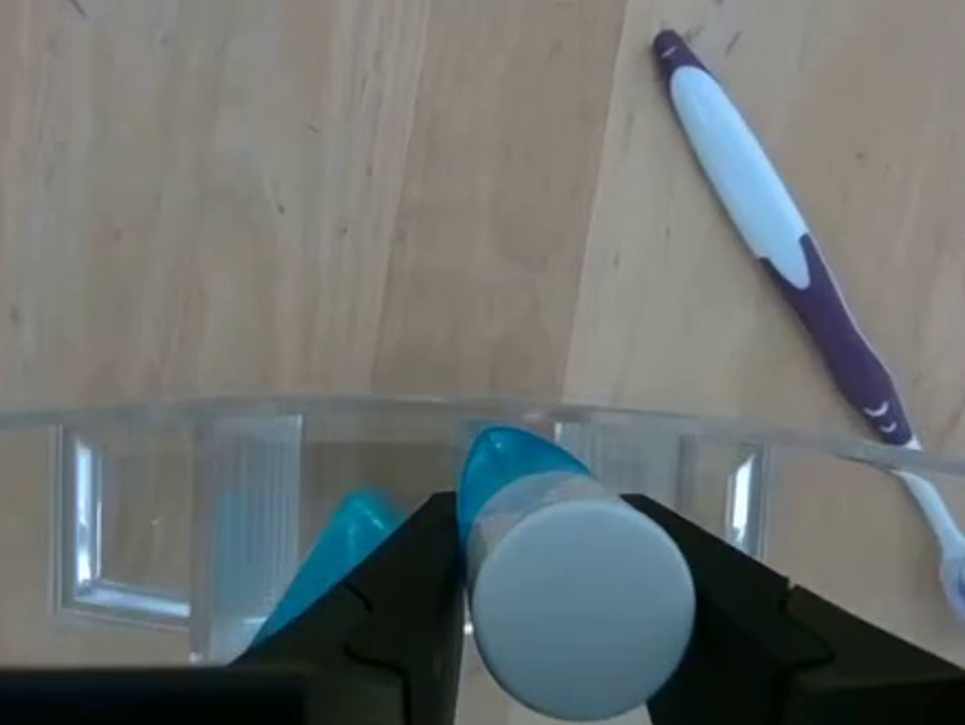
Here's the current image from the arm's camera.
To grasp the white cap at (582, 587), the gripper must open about 0.9 inches.
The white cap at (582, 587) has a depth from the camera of 2.9 inches.
